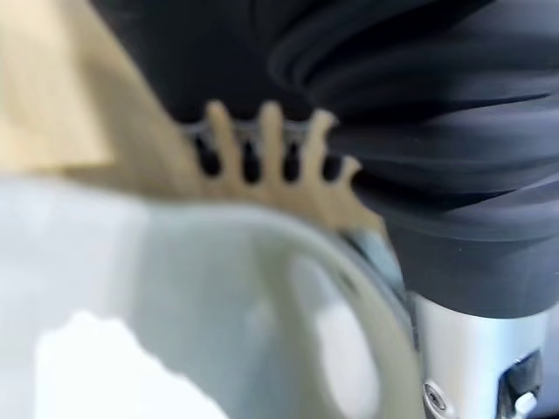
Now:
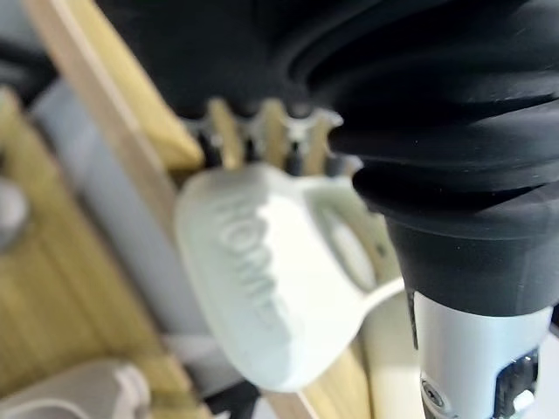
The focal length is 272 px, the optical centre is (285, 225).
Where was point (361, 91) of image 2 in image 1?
on the gripper
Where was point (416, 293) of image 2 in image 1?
on the gripper
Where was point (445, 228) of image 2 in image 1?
on the gripper
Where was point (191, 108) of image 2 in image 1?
on the gripper
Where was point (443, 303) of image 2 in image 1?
on the gripper
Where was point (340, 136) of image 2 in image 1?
on the gripper
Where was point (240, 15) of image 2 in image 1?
on the gripper
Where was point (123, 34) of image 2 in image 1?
on the gripper
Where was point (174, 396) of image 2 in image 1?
out of view
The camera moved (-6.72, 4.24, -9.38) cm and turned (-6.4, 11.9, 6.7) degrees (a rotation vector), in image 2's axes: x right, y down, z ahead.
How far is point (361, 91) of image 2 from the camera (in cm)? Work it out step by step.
Match in image 1: it moves with the camera, so can't triangulate
Depth ≈ 6.7 cm
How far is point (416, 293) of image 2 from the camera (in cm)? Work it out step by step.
Match in image 1: it moves with the camera, so can't triangulate
Depth ≈ 10.6 cm
